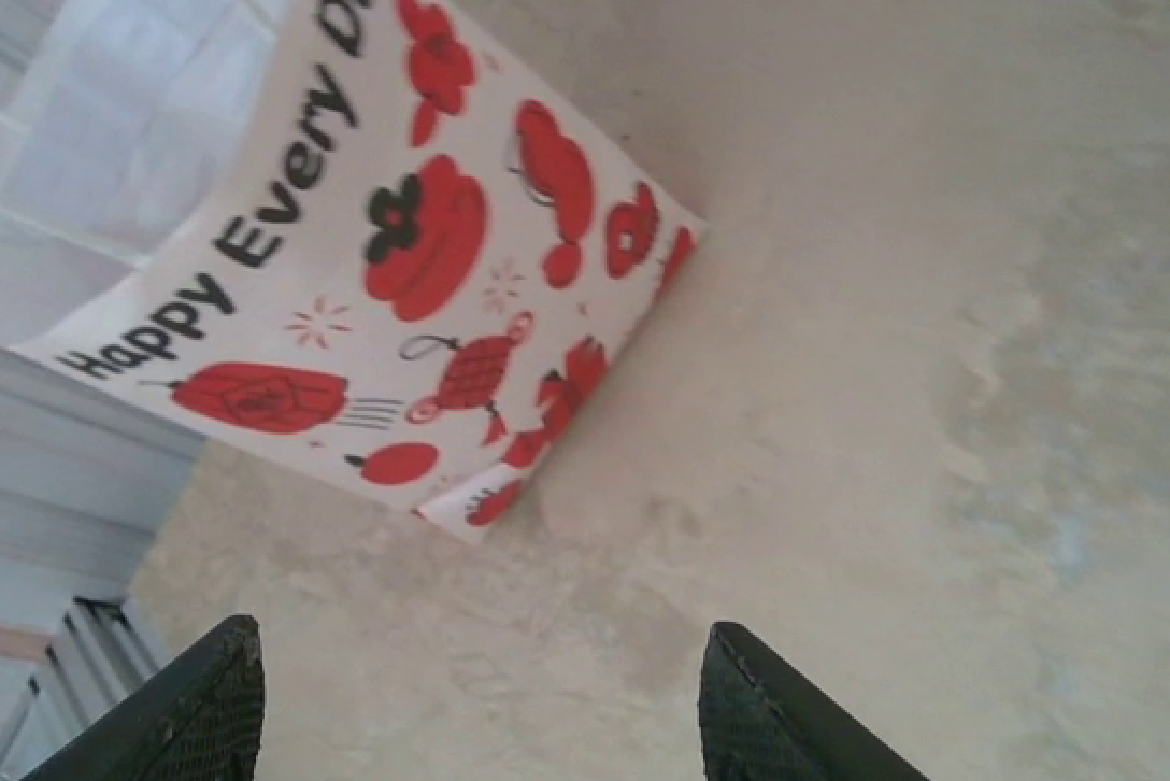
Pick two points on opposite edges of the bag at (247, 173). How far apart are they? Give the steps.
True size: about 29.0 cm
Endpoints: (36, 53), (600, 375)
Apparent size = sqrt((600 - 36)^2 + (375 - 53)^2) = 649 px
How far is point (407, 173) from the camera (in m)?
0.270
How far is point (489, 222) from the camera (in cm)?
30.6
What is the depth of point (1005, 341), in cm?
32.2
